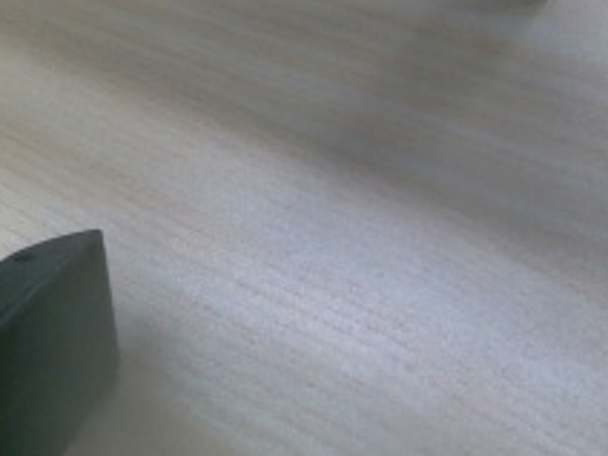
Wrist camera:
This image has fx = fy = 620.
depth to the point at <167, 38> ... 5.0 inches
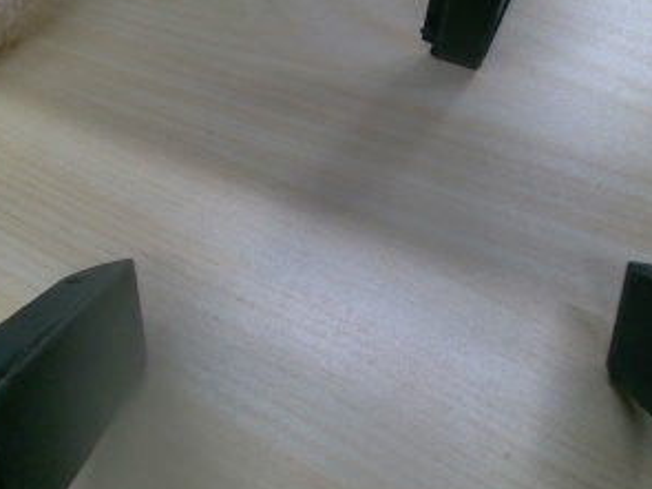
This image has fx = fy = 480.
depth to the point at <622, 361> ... 3.2 inches
